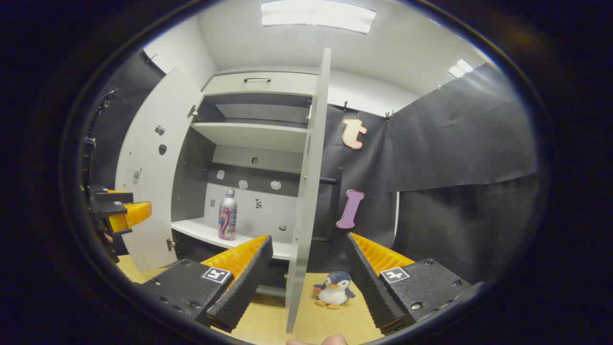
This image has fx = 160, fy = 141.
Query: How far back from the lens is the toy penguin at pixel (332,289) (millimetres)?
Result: 412
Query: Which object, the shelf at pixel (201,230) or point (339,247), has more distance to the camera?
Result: point (339,247)
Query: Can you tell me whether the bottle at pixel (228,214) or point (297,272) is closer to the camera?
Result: point (297,272)
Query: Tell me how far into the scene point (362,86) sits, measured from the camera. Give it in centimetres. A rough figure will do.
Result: 147
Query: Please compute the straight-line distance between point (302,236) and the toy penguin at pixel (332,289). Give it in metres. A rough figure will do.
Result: 0.48
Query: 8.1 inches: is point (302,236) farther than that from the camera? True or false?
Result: False
